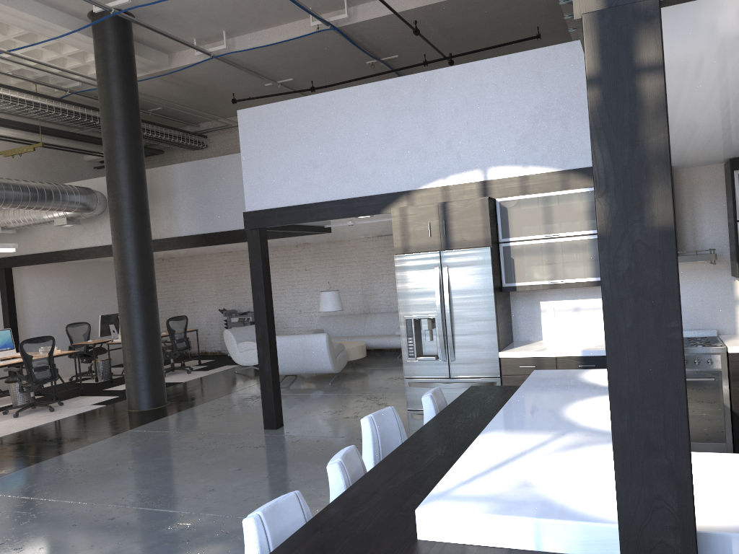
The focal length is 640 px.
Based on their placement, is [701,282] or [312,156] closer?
[701,282]

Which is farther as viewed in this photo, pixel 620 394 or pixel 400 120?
pixel 400 120

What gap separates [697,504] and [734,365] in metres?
3.41

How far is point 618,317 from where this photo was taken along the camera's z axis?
142 centimetres

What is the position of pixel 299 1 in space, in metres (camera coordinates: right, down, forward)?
(-0.90, -3.65, 8.18)

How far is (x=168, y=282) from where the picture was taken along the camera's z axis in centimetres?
1482

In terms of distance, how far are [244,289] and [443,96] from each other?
8.90 meters

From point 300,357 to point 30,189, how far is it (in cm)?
425

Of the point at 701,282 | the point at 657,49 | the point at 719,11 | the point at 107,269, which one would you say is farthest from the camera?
the point at 107,269

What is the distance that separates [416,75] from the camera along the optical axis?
6134 millimetres

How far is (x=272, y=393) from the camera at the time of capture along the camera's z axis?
22.9ft

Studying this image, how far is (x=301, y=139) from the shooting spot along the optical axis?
6.66 metres

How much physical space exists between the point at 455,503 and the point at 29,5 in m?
8.75

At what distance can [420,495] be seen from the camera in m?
2.22

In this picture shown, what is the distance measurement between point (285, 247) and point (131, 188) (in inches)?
201

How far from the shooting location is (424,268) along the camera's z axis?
5500 millimetres

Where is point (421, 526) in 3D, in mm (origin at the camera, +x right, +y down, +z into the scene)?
(151, 701, 1867)

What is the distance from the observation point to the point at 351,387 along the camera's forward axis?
29.8 feet

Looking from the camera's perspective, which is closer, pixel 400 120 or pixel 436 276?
pixel 436 276

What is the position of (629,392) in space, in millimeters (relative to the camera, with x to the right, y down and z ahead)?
(576, 233, 1418)

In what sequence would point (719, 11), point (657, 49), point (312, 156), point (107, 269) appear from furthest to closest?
point (107, 269) → point (312, 156) → point (719, 11) → point (657, 49)

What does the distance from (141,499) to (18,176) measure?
30.9 ft

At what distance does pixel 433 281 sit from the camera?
5.48 metres
